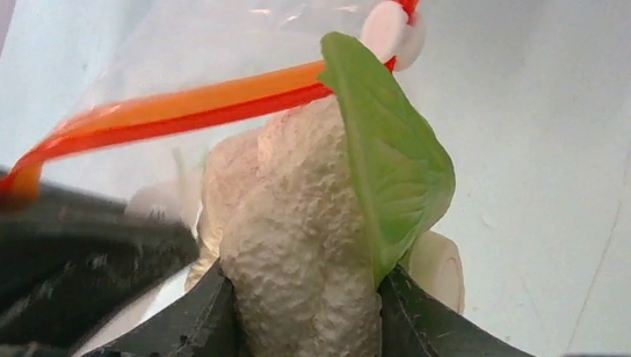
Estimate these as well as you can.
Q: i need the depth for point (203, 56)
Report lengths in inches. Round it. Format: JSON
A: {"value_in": 17}
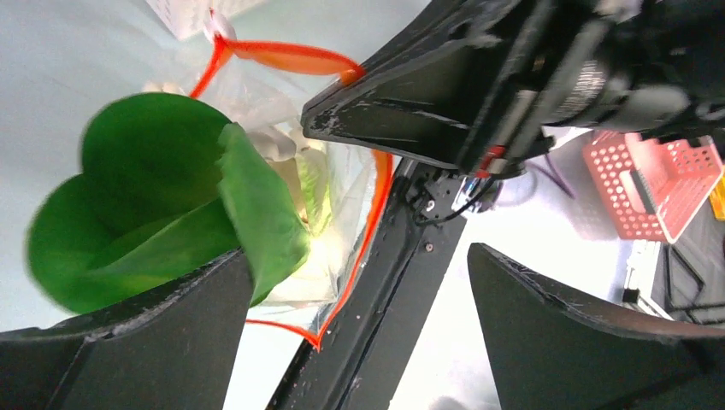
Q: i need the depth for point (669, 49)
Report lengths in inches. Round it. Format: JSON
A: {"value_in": 7}
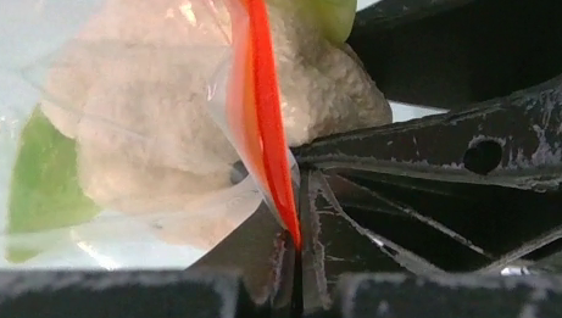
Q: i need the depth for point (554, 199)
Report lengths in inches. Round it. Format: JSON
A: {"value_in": 5}
